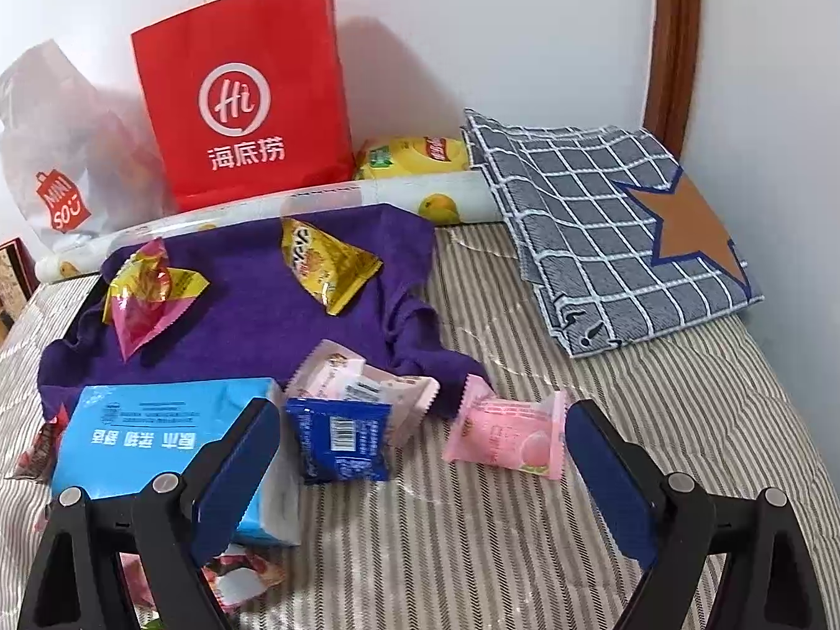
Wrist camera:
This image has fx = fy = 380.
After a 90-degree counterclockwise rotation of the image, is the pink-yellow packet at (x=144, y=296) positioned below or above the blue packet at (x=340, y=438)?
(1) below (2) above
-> (1)
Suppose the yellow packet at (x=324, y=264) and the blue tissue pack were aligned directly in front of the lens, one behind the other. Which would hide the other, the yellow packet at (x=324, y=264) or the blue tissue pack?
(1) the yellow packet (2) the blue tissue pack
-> (2)
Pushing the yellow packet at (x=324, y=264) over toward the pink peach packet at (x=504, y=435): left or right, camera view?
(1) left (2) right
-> (2)
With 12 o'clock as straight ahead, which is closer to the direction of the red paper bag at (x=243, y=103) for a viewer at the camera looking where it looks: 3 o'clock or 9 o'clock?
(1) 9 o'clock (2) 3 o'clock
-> (1)
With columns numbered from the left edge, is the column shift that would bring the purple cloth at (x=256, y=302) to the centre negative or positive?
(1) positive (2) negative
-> (1)
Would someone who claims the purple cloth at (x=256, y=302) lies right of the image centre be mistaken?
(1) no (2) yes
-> (2)
